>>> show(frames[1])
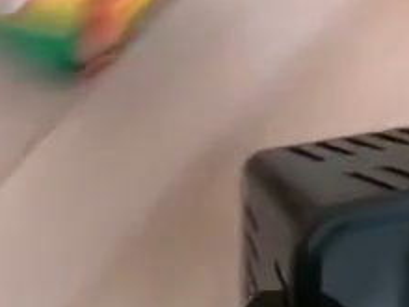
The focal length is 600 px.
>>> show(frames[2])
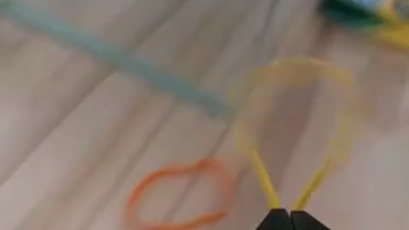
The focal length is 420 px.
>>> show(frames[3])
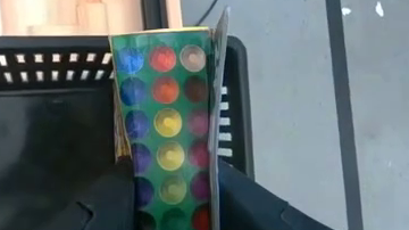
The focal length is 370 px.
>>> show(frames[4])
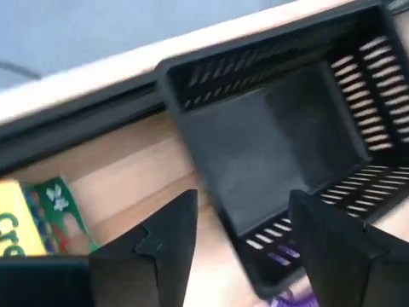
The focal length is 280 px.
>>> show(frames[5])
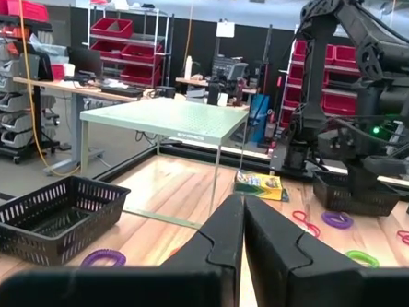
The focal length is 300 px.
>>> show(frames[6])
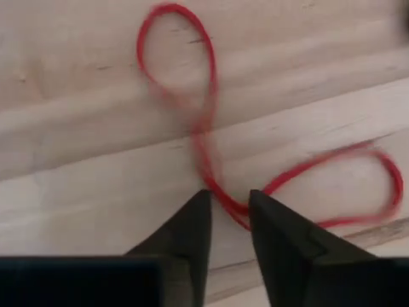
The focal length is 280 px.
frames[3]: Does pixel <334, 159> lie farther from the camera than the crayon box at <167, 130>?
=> yes
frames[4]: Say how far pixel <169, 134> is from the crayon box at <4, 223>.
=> Between pixel <169, 134> and the crayon box at <4, 223>, the distance is 87 mm.
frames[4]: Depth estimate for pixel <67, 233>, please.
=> The distance from the camera to pixel <67, 233> is 142 mm.
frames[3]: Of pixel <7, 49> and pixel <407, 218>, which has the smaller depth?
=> Between pixel <7, 49> and pixel <407, 218>, the one closer to the camera is pixel <7, 49>.
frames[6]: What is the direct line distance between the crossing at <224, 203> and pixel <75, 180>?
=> The vector from the crossing at <224, 203> to pixel <75, 180> has a length of 55 mm.
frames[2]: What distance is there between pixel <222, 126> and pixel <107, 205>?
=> The distance of pixel <222, 126> from pixel <107, 205> is about 97 mm.
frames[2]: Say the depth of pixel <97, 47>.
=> The depth of pixel <97, 47> is 334 mm.
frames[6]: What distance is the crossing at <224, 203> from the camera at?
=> The crossing at <224, 203> appears at a camera distance of 105 mm.
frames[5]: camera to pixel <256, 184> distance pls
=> The depth of pixel <256, 184> is 614 mm.
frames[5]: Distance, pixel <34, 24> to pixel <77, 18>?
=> From pixel <34, 24> to pixel <77, 18> it is 2234 mm.
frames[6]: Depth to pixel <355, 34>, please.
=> The depth of pixel <355, 34> is 103 mm.
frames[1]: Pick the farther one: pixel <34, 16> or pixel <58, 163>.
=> Comparing pixel <58, 163> and pixel <34, 16>, the more distant object is pixel <58, 163>.
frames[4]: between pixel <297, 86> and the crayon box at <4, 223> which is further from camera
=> Of pixel <297, 86> and the crayon box at <4, 223>, the more distant from the viewpoint is pixel <297, 86>.
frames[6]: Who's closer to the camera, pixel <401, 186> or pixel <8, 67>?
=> In the depth comparison of pixel <401, 186> and pixel <8, 67>, the closer one is pixel <8, 67>.
